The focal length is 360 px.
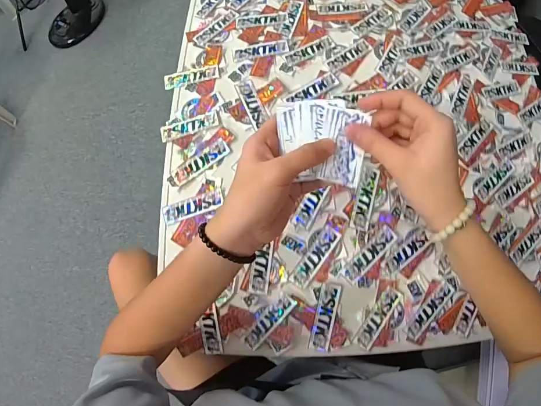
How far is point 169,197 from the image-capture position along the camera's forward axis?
458mm

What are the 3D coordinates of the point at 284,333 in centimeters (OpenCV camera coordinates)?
(1.6, 15.7, 41.0)

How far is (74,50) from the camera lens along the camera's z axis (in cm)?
115.7

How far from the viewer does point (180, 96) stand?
1.611ft

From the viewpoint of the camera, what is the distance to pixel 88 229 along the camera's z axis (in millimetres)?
996

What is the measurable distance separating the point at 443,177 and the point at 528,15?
122.8 cm

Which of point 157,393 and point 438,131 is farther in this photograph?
point 157,393

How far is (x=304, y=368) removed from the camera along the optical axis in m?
0.48

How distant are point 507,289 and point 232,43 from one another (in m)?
0.48

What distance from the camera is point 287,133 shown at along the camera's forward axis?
1.012 feet

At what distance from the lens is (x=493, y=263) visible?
265mm

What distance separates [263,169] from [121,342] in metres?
0.22

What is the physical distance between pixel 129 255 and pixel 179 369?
18.7cm

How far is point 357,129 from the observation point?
0.953 ft

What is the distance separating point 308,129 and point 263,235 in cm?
9.9

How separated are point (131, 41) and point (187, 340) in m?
1.11

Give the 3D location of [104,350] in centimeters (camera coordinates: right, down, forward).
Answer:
(-17.5, 15.4, 32.2)

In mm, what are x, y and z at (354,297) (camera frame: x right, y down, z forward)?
(101, 116, 417)

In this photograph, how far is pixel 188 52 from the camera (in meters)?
0.51
